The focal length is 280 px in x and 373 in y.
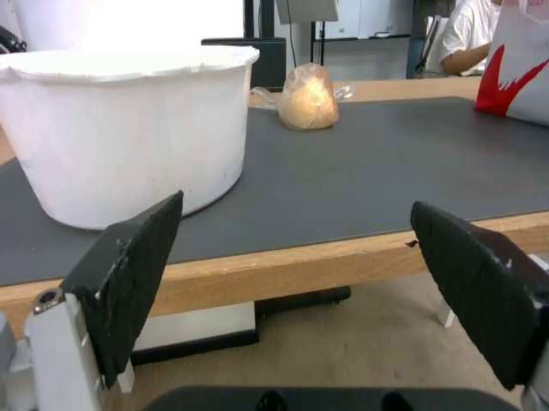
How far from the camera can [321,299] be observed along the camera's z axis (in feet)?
4.105

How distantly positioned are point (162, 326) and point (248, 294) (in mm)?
951

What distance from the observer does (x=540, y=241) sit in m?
0.236

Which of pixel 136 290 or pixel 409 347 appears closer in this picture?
pixel 136 290

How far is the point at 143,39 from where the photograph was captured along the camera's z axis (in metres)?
0.710

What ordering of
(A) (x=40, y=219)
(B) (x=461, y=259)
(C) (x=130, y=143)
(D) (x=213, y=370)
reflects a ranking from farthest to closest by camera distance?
(D) (x=213, y=370), (A) (x=40, y=219), (C) (x=130, y=143), (B) (x=461, y=259)

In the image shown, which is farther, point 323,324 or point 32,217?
point 323,324

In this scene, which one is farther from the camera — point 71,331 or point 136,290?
point 136,290

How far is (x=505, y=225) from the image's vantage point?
231 millimetres

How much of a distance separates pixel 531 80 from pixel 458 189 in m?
0.284

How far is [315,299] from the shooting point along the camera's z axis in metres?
1.247

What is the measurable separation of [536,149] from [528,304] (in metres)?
0.412

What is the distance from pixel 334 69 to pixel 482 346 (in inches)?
121.96

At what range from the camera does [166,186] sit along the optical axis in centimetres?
21.6

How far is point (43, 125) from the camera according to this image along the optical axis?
0.591 ft

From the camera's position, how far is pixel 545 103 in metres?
0.409

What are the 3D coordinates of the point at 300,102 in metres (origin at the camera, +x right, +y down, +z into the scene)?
(0.039, -0.115, 0.405)

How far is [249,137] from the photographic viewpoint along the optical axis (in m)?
0.406

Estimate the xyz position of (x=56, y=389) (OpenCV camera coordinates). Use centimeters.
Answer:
(-4.7, 3.0, 5.9)

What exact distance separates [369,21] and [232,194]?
293.2 cm

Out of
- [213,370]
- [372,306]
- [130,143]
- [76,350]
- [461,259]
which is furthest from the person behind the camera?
[372,306]

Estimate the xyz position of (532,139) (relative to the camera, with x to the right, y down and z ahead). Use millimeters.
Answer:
(369, -72, 390)

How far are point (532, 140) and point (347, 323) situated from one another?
91.7 cm
